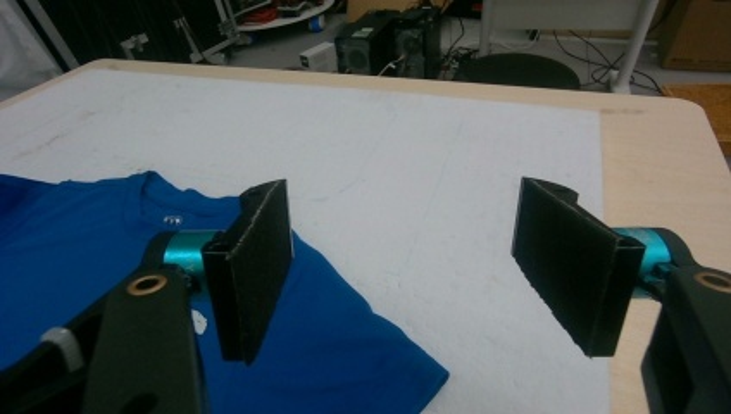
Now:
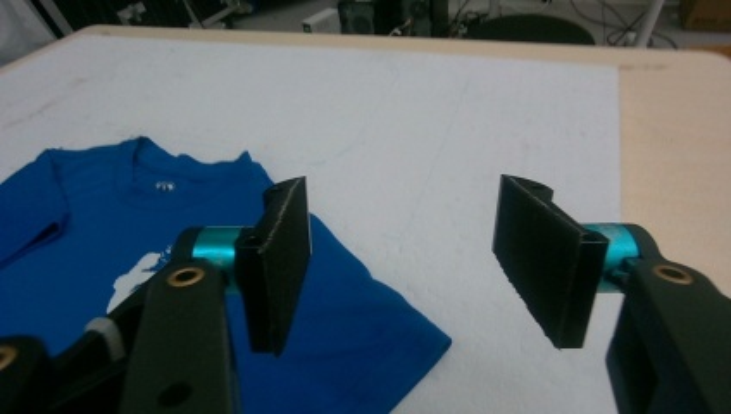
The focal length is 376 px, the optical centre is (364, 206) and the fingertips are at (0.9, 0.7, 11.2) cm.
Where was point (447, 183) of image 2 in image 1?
[442, 221]
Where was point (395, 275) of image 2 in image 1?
[395, 309]
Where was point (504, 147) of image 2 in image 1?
[495, 187]
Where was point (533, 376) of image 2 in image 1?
[526, 409]
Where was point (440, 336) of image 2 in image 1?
[437, 369]
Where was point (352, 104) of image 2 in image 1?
[352, 142]
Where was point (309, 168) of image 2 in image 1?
[310, 204]
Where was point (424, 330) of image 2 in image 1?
[422, 363]
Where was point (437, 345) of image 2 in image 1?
[434, 379]
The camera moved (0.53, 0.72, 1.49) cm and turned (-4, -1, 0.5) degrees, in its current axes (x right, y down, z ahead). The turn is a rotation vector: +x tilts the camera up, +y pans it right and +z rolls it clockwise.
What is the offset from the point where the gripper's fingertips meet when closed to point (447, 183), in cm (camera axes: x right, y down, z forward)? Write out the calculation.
Same point in image 1: (442, 221)
Lens distortion: small
Without the rotation = (442, 221) rotated by (4, 1, -0.5) degrees = (449, 194)
Parallax in y = 194 - 183 = 11 px
Pixels from centre = 194 - 206 = -12 px
Depth = (focal length * move down - pixels from centre * move ahead) / parallax = (376 * 0.72 - (-12) * 1.49) / 11 = (270.72 - (-17.88)) / 11 = 288.6 / 11 = 26.2 cm
Right of the camera = (x - centre x) * depth / focal length = (447 - 364) * 26.2 / 376 = 5.8 cm
Down from the camera = (y - centre y) * depth / focal length = (183 - 206) * 26.2 / 376 = -1.6 cm
Offset = (right, down, depth) - fingertips = (5.8, -1.6, 26.2) - (0.9, 0.7, 11.2) = (4.9, -2.3, 15.0) cm
Between the fingers? no
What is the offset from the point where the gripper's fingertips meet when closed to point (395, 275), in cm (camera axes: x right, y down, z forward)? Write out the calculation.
Same point in image 1: (395, 309)
Lens distortion: small
Without the rotation = (395, 309) rotated by (4, 1, -0.5) degrees = (402, 281)
Parallax in x = 402 - 395 = 7 px, too small to triangulate
Estimated depth ~ 22.1 cm
Right of the camera = (x - centre x) * depth / focal length = (395 - 364) * 22.1 / 376 = 1.8 cm
Down from the camera = (y - centre y) * depth / focal length = (275 - 206) * 22.1 / 376 = 4.1 cm
Offset = (right, down, depth) - fingertips = (1.8, 4.1, 22.1) - (0.9, 0.7, 11.2) = (0.9, 3.4, 10.9) cm
Between the fingers? no
